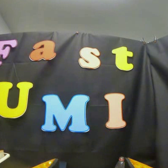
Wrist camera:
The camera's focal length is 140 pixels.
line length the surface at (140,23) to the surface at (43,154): 2730 millimetres.
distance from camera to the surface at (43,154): 835 millimetres.
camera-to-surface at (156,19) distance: 2063 millimetres.
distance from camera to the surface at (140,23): 2229 millimetres.
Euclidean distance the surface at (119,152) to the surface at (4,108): 973 millimetres.
